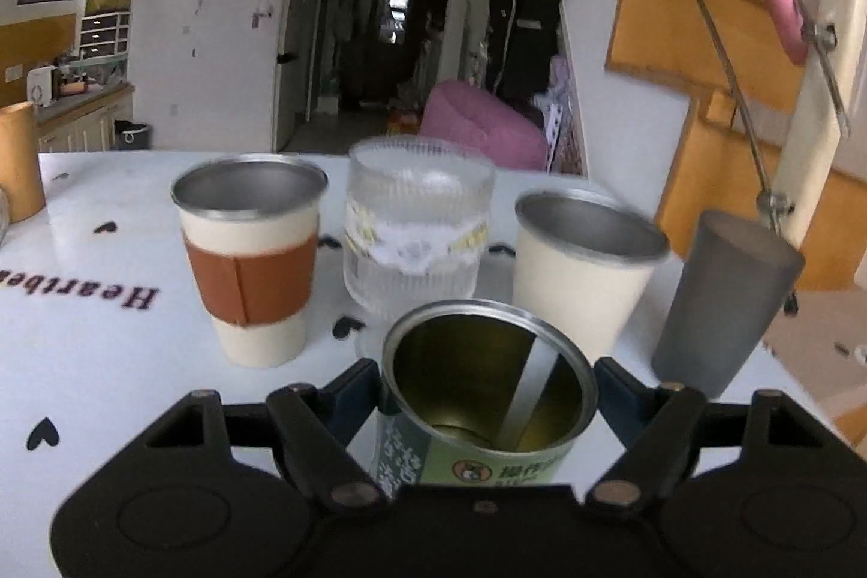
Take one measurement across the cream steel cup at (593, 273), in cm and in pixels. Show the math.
Real span ~ 6.8 cm
Edges: (518, 228), (639, 301)
Span in the image = sqrt((639 - 518)**2 + (301 - 228)**2) = 141 px
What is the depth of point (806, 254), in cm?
56.6
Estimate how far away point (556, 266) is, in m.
0.193
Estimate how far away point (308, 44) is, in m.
2.859
